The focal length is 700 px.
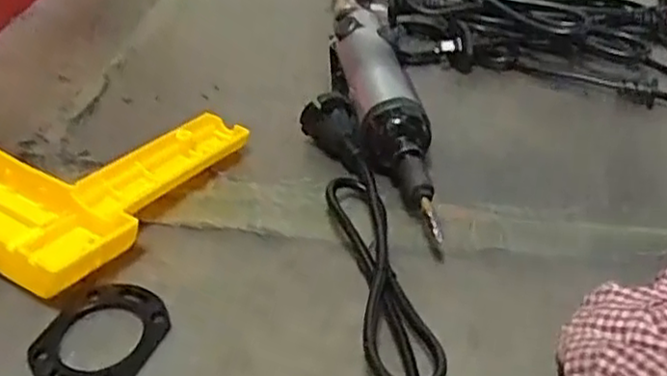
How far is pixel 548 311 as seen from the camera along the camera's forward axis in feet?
1.106

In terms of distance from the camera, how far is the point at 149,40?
0.538 meters

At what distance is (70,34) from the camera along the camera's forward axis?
561 mm

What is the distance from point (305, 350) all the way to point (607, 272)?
16.1 cm

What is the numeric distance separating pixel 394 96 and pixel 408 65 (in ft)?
0.379

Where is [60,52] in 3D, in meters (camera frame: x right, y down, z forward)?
(-0.195, -0.098, 0.545)

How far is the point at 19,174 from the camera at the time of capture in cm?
40.3

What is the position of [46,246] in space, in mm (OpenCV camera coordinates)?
(-145, 30, 388)

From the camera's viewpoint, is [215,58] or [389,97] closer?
[389,97]

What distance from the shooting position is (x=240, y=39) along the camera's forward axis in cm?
55.8

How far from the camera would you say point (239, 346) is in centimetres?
33.6

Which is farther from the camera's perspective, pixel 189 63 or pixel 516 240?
pixel 189 63

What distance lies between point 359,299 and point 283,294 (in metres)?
0.039

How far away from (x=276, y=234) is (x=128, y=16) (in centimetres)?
27.3

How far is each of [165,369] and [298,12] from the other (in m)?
0.365

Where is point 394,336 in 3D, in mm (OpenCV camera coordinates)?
(29, 70, 330)

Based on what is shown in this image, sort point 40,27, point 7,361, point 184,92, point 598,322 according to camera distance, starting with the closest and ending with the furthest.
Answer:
1. point 598,322
2. point 7,361
3. point 184,92
4. point 40,27

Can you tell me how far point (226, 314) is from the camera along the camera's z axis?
0.349 m

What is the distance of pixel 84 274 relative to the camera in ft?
1.164

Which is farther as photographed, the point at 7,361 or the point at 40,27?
the point at 40,27

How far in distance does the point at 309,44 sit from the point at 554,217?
0.249m

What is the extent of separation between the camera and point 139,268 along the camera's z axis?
1.217 ft

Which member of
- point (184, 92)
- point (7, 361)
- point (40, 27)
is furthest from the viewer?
point (40, 27)
